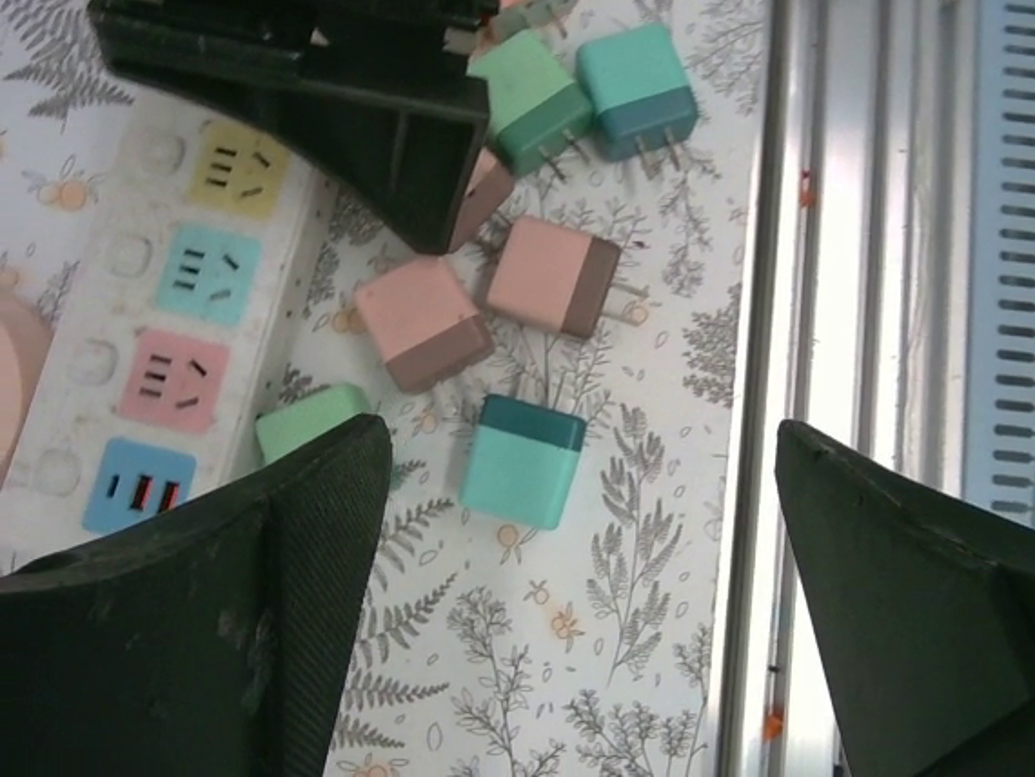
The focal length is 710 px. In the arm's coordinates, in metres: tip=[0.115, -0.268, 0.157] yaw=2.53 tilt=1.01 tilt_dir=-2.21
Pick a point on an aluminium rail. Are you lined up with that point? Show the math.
Aluminium rail: at (836, 269)
Spot straight below the gripper: (570, 436)
Error right in the picture: about 0.118 m
Error up in the picture: about 0.074 m
Picture right, in the arm's axes = (cos(yaw), sin(yaw)) = (cos(2.53), sin(2.53)) = (-0.819, 0.574)
Picture up, in the arm's axes = (-sin(yaw), cos(yaw)) = (-0.574, -0.819)
Move = error right * picture right + error up * picture up = 0.118 * (-0.819, 0.574) + 0.074 * (-0.574, -0.819) = (-0.139, 0.007) m
Goal = tip + move = (0.115, -0.268) + (-0.139, 0.007) = (-0.024, -0.261) m
Distance to move = sqrt((-0.139)^2 + 0.007^2) = 0.139 m
Lined up (within 0.02 m)? 0.139 >= 0.02, so no
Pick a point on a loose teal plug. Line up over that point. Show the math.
Loose teal plug: at (523, 458)
Spot straight below the gripper: (570, 436)
Error right in the picture: about -0.018 m
Error up in the picture: about -0.008 m
Picture right, in the arm's axes = (cos(yaw), sin(yaw)) = (cos(2.53), sin(2.53)) = (-0.819, 0.574)
Picture up, in the arm's axes = (-sin(yaw), cos(yaw)) = (-0.574, -0.819)
Move = error right * picture right + error up * picture up = -0.018 * (-0.819, 0.574) + (-0.008) * (-0.574, -0.819) = (0.019, -0.004) m
Goal = tip + move = (0.115, -0.268) + (0.019, -0.004) = (0.134, -0.272) m
Distance to move = sqrt(0.019^2 + (-0.004)^2) = 0.019 m
Already lined up (within 0.02 m)? 0.019 < 0.02, so yes
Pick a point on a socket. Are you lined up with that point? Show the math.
Socket: at (189, 278)
Spot straight below the gripper: (570, 436)
Error right in the picture: about -0.145 m
Error up in the picture: about 0.058 m
Picture right, in the arm's axes = (cos(yaw), sin(yaw)) = (cos(2.53), sin(2.53)) = (-0.819, 0.574)
Picture up, in the arm's axes = (-sin(yaw), cos(yaw)) = (-0.574, -0.819)
Move = error right * picture right + error up * picture up = -0.145 * (-0.819, 0.574) + 0.058 * (-0.574, -0.819) = (0.085, -0.131) m
Goal = tip + move = (0.115, -0.268) + (0.085, -0.131) = (0.200, -0.399) m
Distance to move = sqrt(0.085^2 + (-0.131)^2) = 0.156 m
Lined up (within 0.02 m)? 0.156 >= 0.02, so no
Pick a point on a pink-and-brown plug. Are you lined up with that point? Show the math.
Pink-and-brown plug: at (552, 276)
Spot straight below the gripper: (570, 436)
Error right in the picture: about -0.007 m
Error up in the picture: about 0.062 m
Picture right, in the arm's axes = (cos(yaw), sin(yaw)) = (cos(2.53), sin(2.53)) = (-0.819, 0.574)
Picture up, in the arm's axes = (-sin(yaw), cos(yaw)) = (-0.574, -0.819)
Move = error right * picture right + error up * picture up = -0.007 * (-0.819, 0.574) + 0.062 * (-0.574, -0.819) = (-0.030, -0.055) m
Goal = tip + move = (0.115, -0.268) + (-0.030, -0.055) = (0.085, -0.323) m
Distance to move = sqrt((-0.030)^2 + (-0.055)^2) = 0.063 m
Lined up (within 0.02 m)? 0.063 >= 0.02, so no
